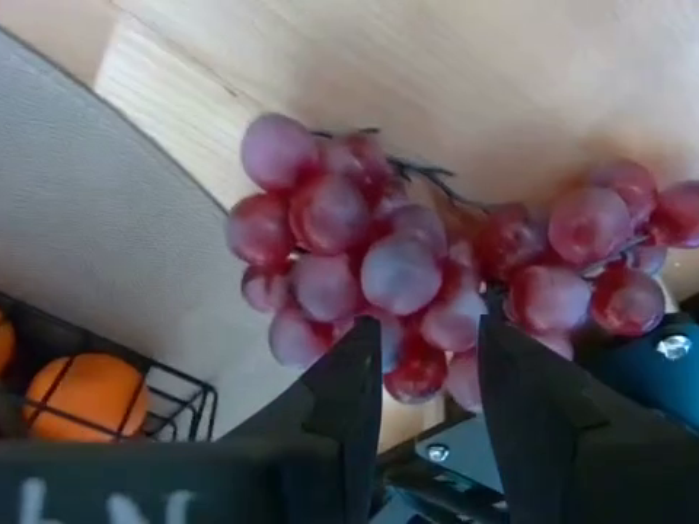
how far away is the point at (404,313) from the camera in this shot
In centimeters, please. 11.5 centimeters
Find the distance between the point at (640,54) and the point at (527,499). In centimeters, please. 10.1 centimeters
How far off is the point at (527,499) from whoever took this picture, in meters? 0.076 meters
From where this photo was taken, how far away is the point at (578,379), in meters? 0.070 meters
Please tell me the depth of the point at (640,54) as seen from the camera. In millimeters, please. 105 millimeters
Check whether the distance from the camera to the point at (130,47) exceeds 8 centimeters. yes
